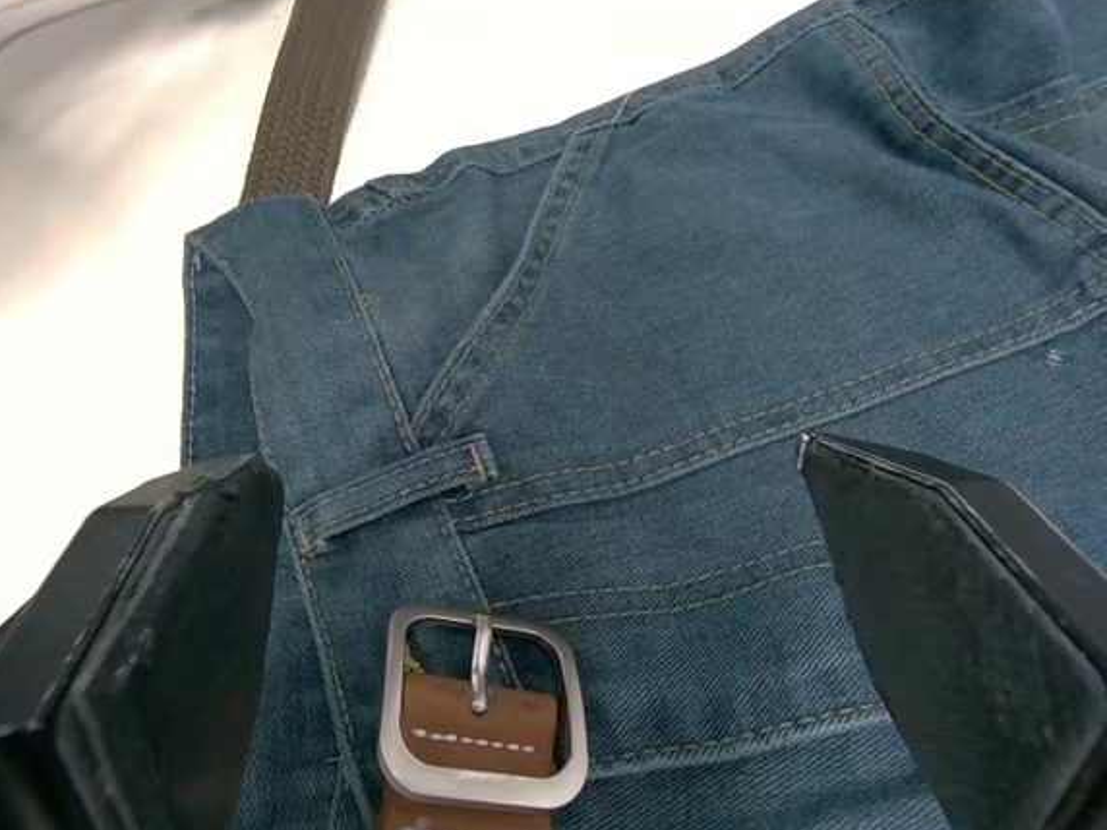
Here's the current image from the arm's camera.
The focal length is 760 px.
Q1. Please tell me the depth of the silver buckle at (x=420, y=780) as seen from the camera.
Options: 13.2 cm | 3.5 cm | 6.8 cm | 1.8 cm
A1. 13.2 cm

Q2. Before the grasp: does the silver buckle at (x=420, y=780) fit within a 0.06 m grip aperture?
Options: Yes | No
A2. Yes

